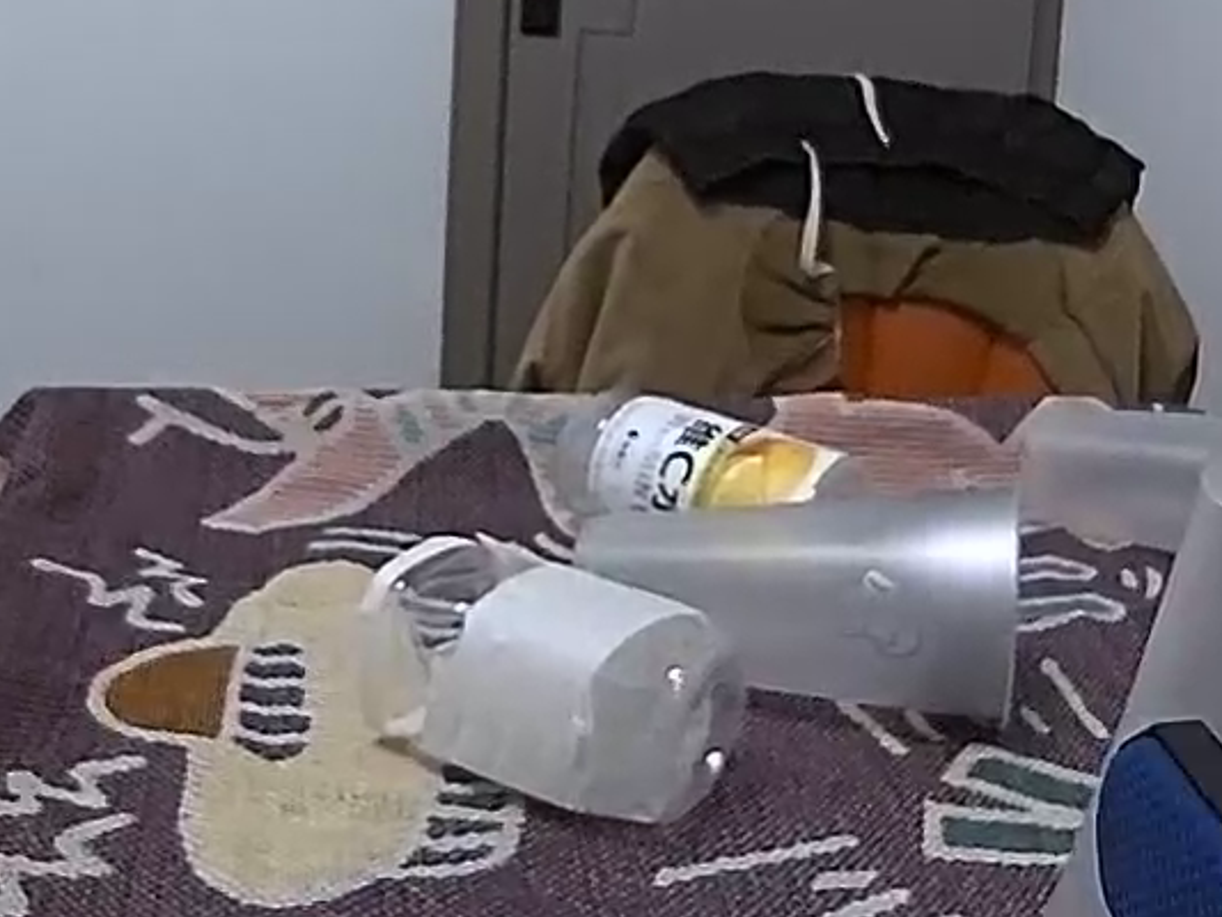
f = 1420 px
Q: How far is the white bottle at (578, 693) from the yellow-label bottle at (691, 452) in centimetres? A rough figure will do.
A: 20 cm
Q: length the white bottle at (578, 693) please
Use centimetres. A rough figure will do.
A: 10 cm
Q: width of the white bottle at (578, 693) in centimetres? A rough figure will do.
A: 7 cm
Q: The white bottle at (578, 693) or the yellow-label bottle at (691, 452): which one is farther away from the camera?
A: the yellow-label bottle
